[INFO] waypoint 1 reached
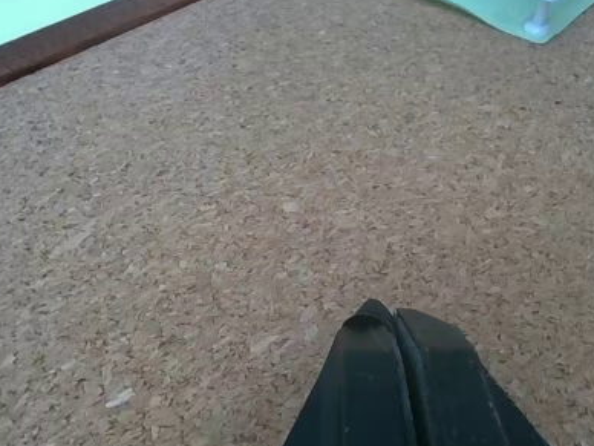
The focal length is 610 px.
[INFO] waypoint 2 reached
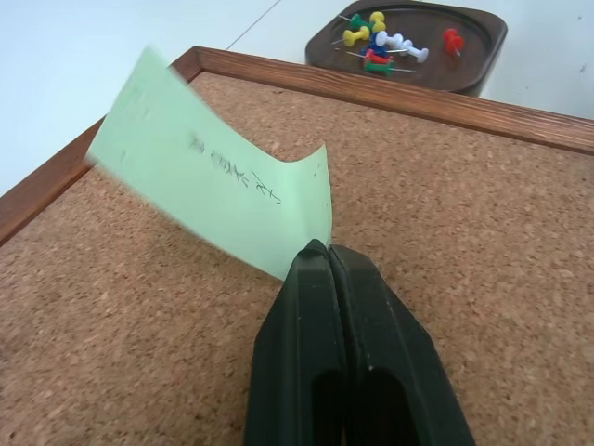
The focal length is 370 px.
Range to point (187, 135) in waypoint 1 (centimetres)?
15.4
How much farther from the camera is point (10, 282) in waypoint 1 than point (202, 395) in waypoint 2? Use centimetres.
3.5
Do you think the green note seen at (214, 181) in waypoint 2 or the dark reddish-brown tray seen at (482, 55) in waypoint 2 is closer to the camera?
green note
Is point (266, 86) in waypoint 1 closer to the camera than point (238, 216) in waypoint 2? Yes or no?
no
